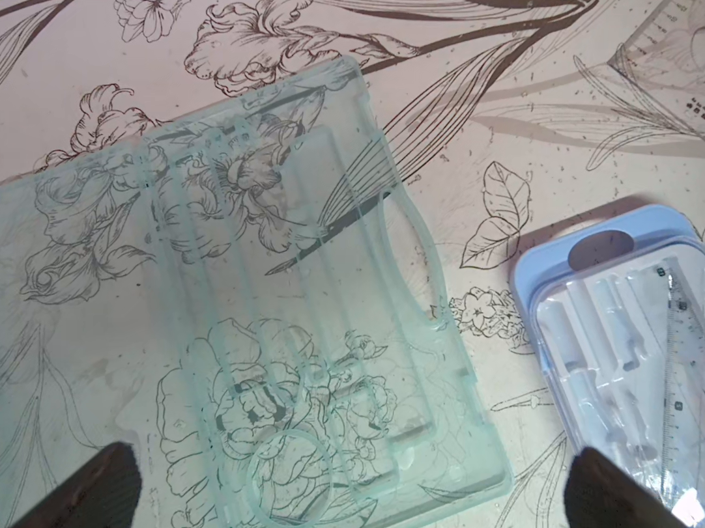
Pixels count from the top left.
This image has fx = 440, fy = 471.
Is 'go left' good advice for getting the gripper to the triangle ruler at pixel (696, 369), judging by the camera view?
No.
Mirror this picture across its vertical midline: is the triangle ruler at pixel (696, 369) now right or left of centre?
Left.
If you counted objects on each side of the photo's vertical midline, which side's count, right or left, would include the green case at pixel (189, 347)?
Left.
